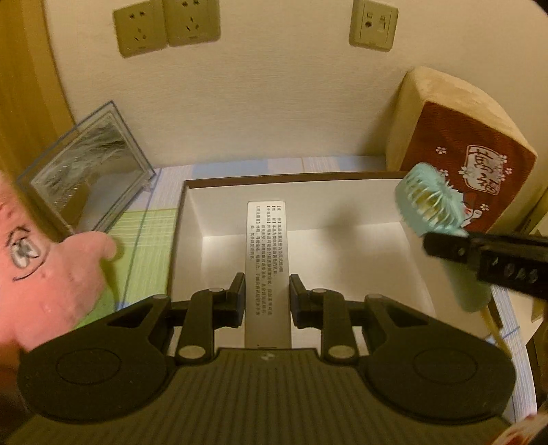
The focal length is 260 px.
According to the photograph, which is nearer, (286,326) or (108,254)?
(286,326)

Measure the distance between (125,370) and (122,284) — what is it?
33.7 centimetres

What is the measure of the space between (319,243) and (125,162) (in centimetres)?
35.9

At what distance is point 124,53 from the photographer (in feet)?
0.996

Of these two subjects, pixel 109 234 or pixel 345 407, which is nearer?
pixel 345 407

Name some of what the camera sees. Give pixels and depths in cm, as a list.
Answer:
- open white-lined brown box [359, 212]: 37.1 cm
- pink star plush [51, 270]: 19.6 cm
- slim white carton [268, 253]: 13.9 cm
- fan [427, 205]: 15.8 cm

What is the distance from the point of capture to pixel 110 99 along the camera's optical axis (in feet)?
1.181

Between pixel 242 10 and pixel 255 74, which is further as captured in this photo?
pixel 255 74

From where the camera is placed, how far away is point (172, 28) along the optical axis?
0.293 m

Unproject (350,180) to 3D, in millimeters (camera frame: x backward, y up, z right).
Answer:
(-317, 48, 108)

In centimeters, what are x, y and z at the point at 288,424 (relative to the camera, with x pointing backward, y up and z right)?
(-3.8, -4.0, 0.4)

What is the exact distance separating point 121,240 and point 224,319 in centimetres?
35.6

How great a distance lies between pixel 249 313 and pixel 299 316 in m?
0.034

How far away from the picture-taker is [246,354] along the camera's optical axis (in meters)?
0.060

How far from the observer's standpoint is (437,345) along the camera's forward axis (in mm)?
54

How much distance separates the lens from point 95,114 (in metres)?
0.330

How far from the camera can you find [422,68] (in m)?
0.348

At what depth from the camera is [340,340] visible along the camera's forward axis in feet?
0.214
